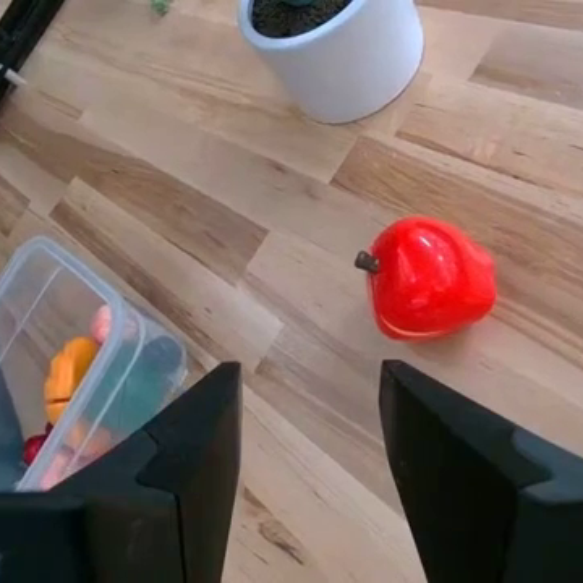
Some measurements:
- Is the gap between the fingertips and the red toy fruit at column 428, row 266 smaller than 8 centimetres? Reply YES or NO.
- NO.
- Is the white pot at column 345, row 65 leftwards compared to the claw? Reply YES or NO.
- NO.
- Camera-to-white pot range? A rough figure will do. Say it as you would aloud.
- Thirty centimetres.
